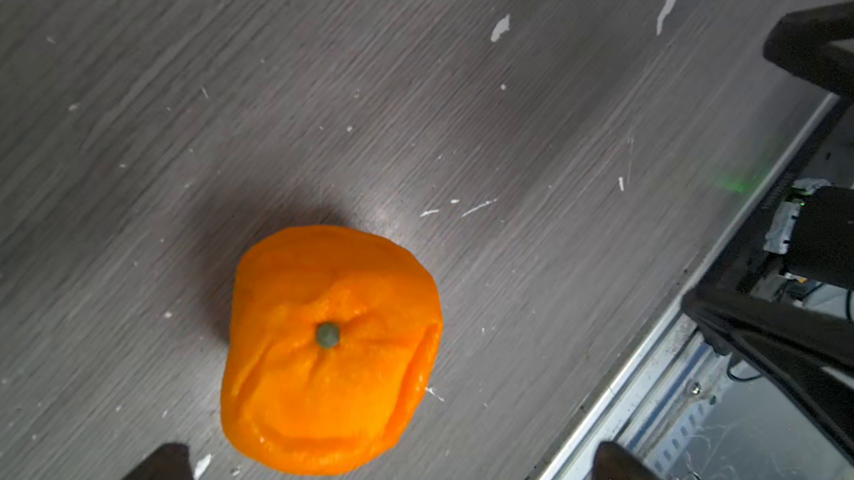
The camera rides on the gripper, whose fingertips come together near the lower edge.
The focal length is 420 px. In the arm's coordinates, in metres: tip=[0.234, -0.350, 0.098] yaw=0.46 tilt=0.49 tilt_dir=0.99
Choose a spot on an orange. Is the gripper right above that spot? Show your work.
Orange: at (339, 319)
Spot straight below the gripper: (347, 413)
Offset right in the picture ≈ -0.001 m
Offset up in the picture ≈ 0.026 m
Picture right, in the arm's axes = (cos(yaw), sin(yaw)) = (cos(0.46), sin(0.46)) = (0.896, 0.444)
Picture up, in the arm's axes = (-sin(yaw), cos(yaw)) = (-0.444, 0.896)
Move = offset right × picture right + offset up × picture up = -0.001 × (0.896, 0.444) + 0.026 × (-0.444, 0.896) = (-0.012, 0.023) m
Goal = tip + move = (0.234, -0.350) + (-0.012, 0.023) = (0.222, -0.327) m
Length of the move = √((-0.012)² + 0.023²) = 0.026 m
Lined up (within 0.02 m)? 0.026 ≥ 0.02, so no
